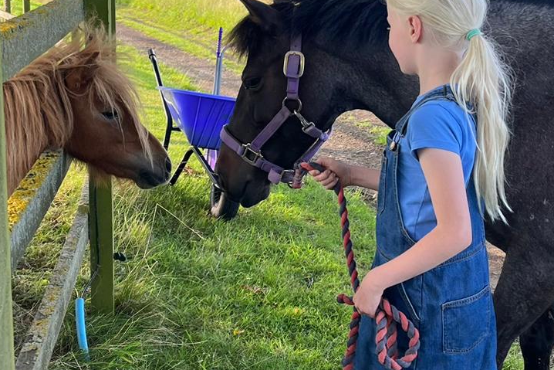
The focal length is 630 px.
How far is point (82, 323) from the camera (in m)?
2.910
